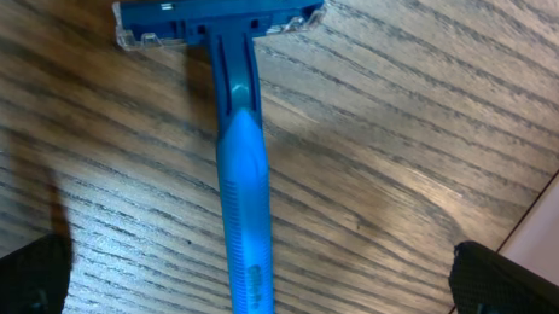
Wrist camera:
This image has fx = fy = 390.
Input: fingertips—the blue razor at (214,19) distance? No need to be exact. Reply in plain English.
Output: From the end effector fingertips to the blue razor at (214,19) it is 2 inches.
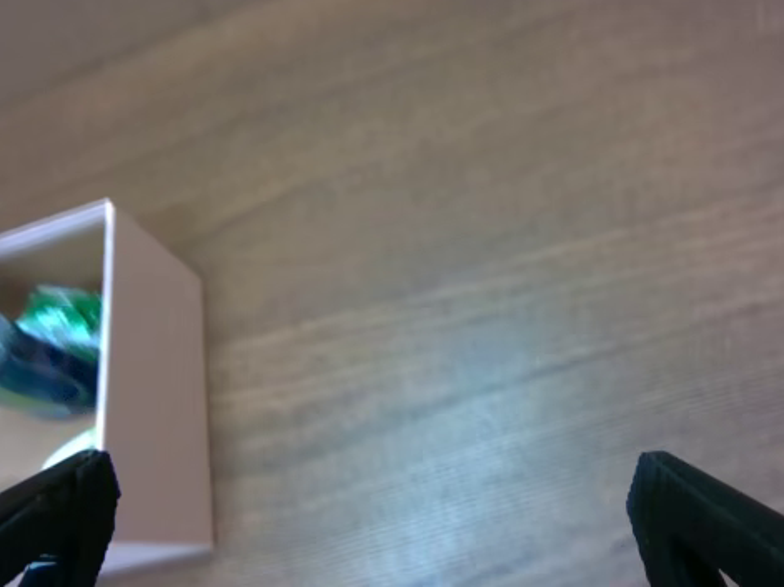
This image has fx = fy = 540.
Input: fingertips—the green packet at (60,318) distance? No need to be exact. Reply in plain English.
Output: From the end effector fingertips to the green packet at (60,318) it is 10 inches.
